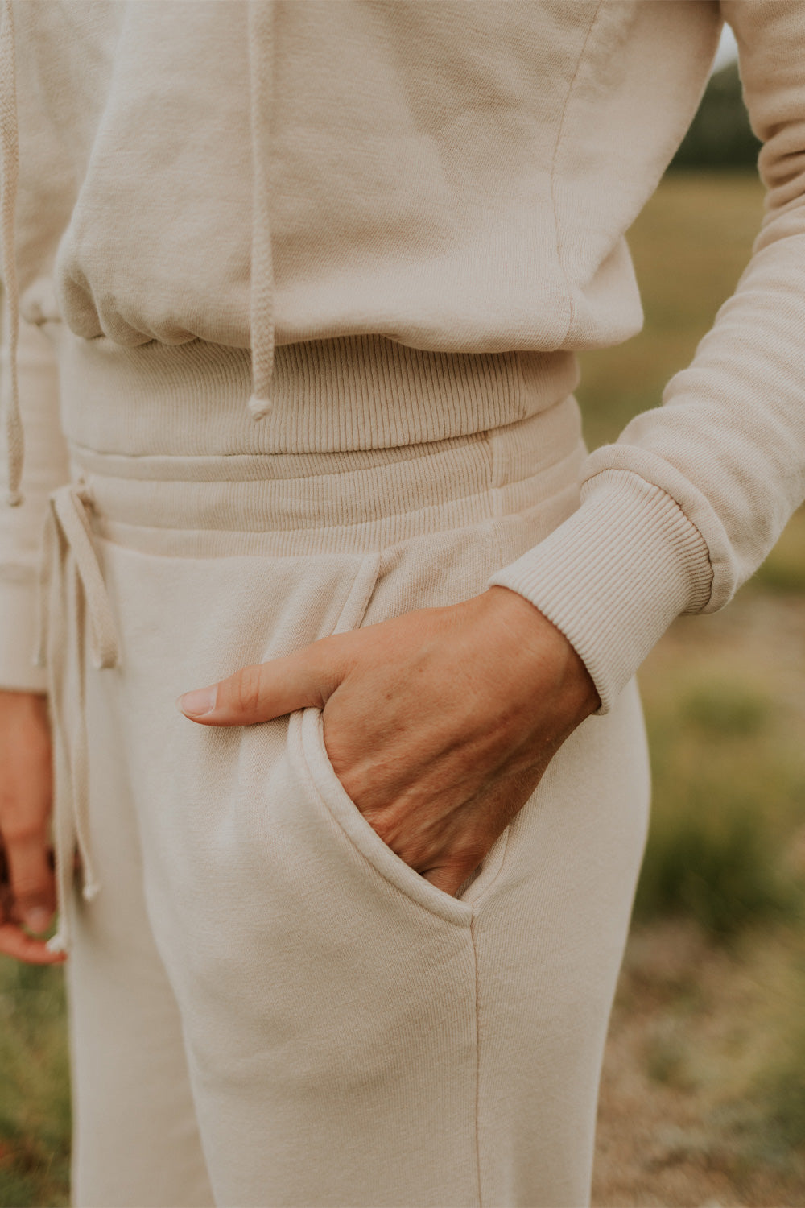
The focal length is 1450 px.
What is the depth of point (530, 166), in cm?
67.8
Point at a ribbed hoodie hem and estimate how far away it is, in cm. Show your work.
Position in the image: (302, 396)
Endpoints: (63, 400), (573, 389)
Apparent size = √((573 − 63)² + (400 − 389)²) = 510 px
Real size ≈ 24.2 cm
Depth = focal length × real size / apparent size = 1450 × 24.2 / 510 = 68.8 cm
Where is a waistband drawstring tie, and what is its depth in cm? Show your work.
Position in the image: (67, 679)
Endpoints: (63, 951), (74, 483)
Apparent size = √((74 − 63)² + (951 − 483)²) = 468 px
Real size ≈ 25.8 cm
Depth = focal length × real size / apparent size = 1450 × 25.8 / 468 = 79.9 cm
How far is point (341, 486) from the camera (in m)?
0.680
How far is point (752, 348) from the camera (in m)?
0.675
